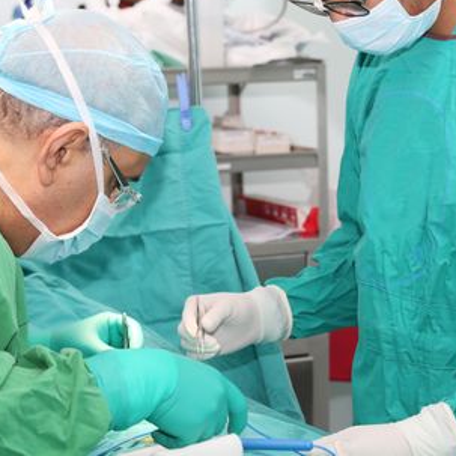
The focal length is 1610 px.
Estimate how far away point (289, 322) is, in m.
2.304
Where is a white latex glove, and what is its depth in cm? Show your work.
Position in the image: (234, 321)
Edge pixels: (179, 333), (289, 309)
Apparent size = √((289 - 179)² + (333 - 309)²) = 113 px
True size ≈ 15.8 cm
Distance from the camera = focal length × true size / apparent size = 1610 × 15.8 / 113 = 225.1 cm
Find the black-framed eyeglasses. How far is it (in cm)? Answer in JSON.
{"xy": [352, 3], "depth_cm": 204.5}
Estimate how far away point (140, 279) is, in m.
2.506
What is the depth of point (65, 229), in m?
1.893
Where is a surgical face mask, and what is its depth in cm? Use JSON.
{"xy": [103, 202], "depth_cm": 189.4}
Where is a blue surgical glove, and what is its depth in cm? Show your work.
Position in the image: (167, 395)
Edge pixels: (88, 366), (246, 420)
Apparent size = √((246 - 88)² + (420 - 366)²) = 167 px
True size ≈ 18.5 cm
Distance from the camera = focal length × true size / apparent size = 1610 × 18.5 / 167 = 178.4 cm
